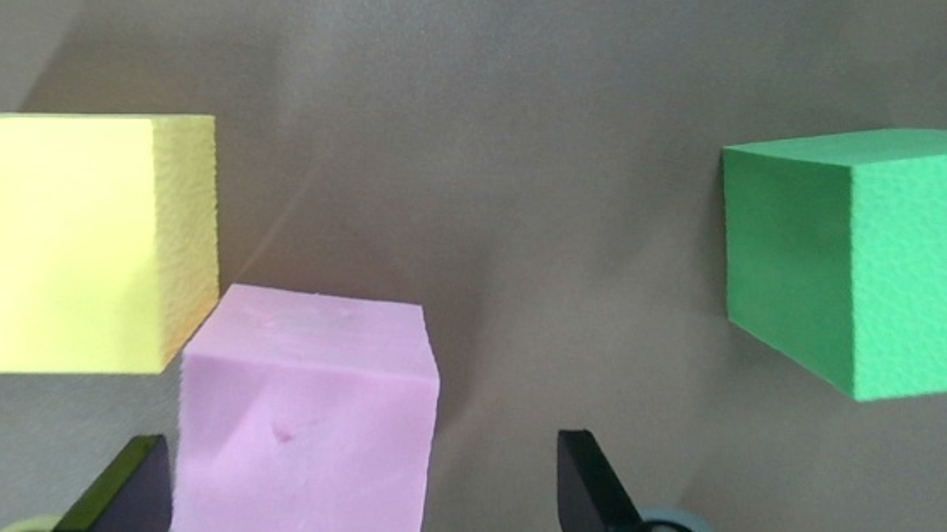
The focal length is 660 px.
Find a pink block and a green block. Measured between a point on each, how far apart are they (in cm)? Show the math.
Pink block: pixel (306, 388), depth ≈ 15.5 cm
Green block: pixel (835, 216), depth ≈ 16.1 cm
Gap across the image ≈ 13.6 cm
Depth gap = 16.1 − 15.5 = 0.6 cm
Total distance = √(gap across the image² + depth gap²) = √(13.6² + 0.6²) = 13.6 cm
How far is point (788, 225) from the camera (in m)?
0.18
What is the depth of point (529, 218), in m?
0.21
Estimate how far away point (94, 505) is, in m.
0.12
